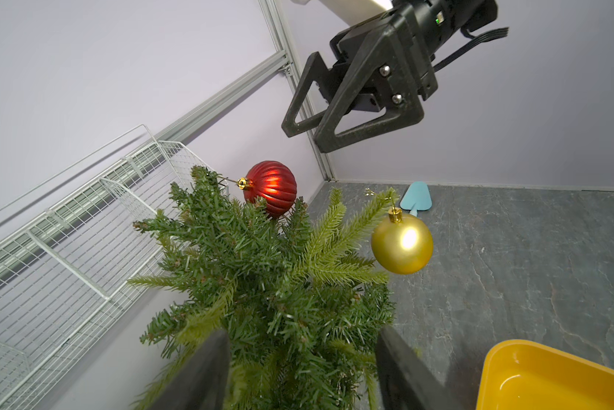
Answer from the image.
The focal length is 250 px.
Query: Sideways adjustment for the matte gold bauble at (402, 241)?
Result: Approximately 10.0cm right.
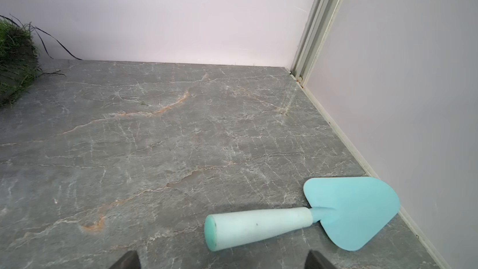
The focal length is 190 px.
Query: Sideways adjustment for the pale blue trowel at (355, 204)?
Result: Approximately 13.8cm right.
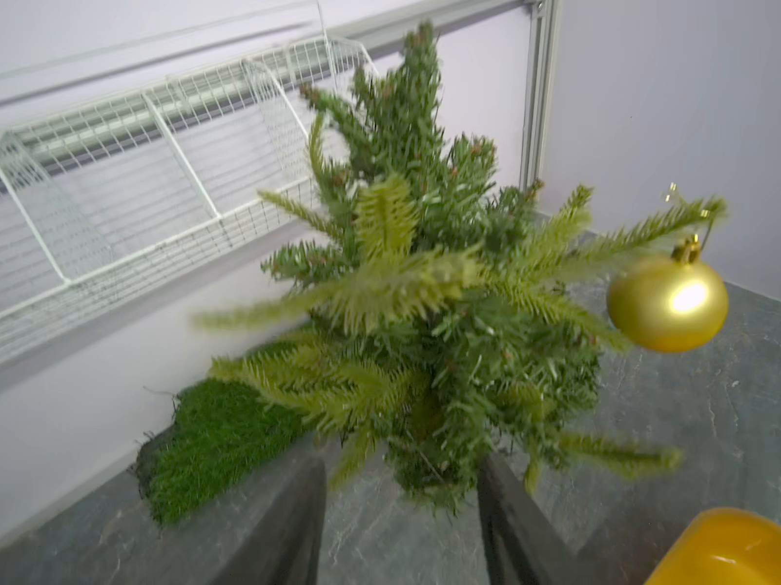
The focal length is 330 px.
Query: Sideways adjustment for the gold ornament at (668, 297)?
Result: Approximately 15.8cm right.
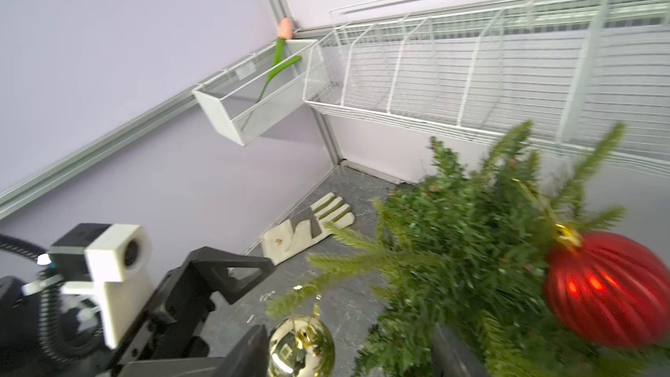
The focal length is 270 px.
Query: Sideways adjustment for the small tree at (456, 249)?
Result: Approximately 8.1cm right.
